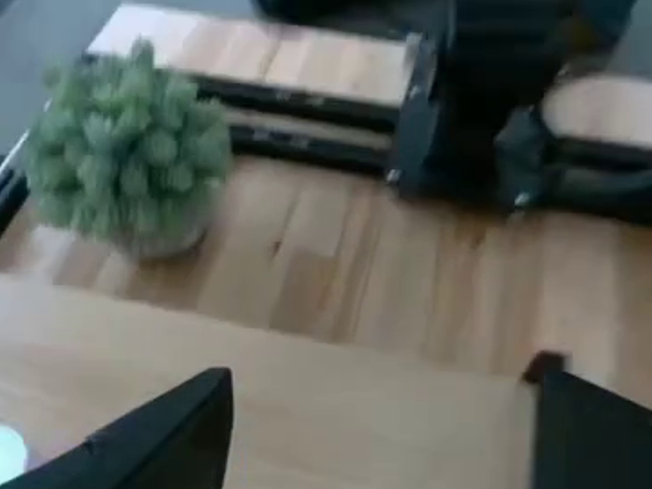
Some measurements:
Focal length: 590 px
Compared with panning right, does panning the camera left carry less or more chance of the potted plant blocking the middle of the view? more
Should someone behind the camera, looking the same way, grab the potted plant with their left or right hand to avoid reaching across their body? left
